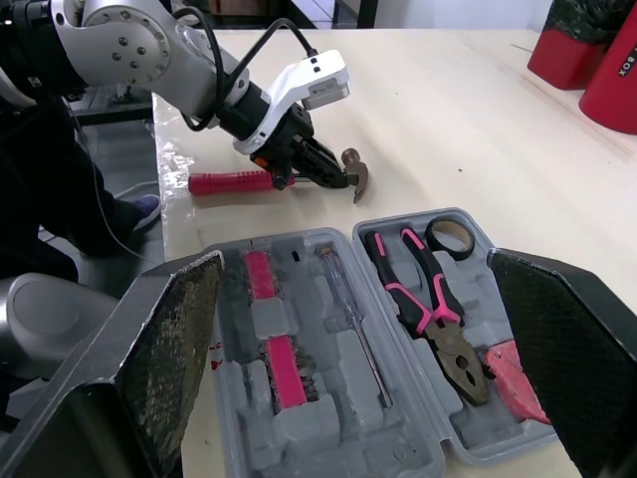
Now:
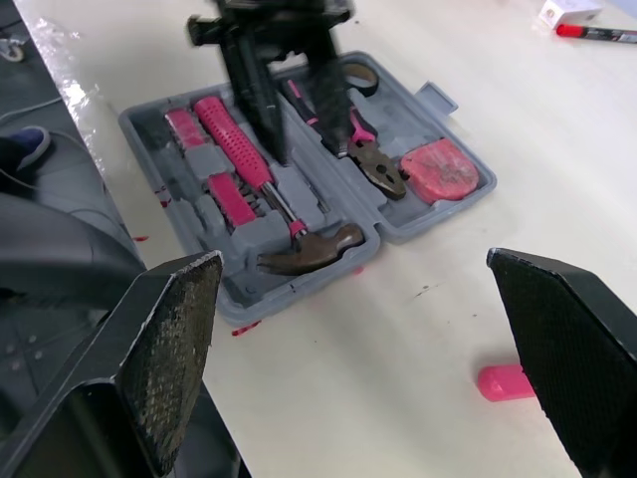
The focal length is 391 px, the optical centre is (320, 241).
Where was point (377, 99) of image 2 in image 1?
[470, 264]
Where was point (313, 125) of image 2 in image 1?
[391, 292]
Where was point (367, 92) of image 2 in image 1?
[459, 256]
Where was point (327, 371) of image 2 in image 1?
out of view
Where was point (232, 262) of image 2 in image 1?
[268, 451]
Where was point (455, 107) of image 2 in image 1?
hidden
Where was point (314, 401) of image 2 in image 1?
out of view
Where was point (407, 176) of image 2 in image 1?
[493, 376]
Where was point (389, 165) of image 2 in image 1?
[472, 359]
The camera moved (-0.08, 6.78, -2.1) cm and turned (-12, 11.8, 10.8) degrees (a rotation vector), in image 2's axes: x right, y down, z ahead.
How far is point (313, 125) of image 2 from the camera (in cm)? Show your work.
Match in image 1: (391, 292)
Lens distortion: small
Corrected for the turn = (391, 292) rotated by (12, -11.8, -10.8) degrees = (310, 203)
Shift in y = 203 - 125 = 78 px
Pixels from centre = 203 - 241 = -38 px
Depth = (focal length · move down - pixels from centre · move ahead) / shift = (391 · 6.78 - (-38) · (-2.1)) / 78 = (2650.98 - 79.8) / 78 = 2571.18 / 78 = 33.0 cm
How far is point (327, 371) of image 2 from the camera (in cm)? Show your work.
Match in image 1: out of view, so can't triangulate
Depth by eye ≈ 23.5 cm
